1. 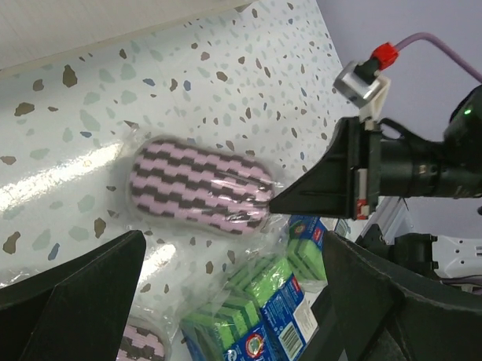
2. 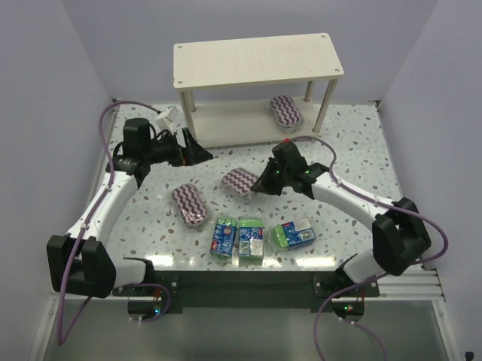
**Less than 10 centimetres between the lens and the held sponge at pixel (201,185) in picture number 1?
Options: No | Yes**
No

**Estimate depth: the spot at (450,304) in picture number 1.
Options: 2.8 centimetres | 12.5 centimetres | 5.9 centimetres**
5.9 centimetres

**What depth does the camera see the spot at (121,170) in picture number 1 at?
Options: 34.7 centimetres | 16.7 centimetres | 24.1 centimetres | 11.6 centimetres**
34.7 centimetres

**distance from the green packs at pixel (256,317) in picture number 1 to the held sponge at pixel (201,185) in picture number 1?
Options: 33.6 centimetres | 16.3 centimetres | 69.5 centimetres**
16.3 centimetres

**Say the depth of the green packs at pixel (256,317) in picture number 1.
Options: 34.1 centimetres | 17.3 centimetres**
34.1 centimetres

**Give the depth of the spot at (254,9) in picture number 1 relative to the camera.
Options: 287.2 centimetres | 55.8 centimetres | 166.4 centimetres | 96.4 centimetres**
55.8 centimetres

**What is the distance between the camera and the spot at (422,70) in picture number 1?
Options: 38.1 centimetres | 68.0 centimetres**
68.0 centimetres

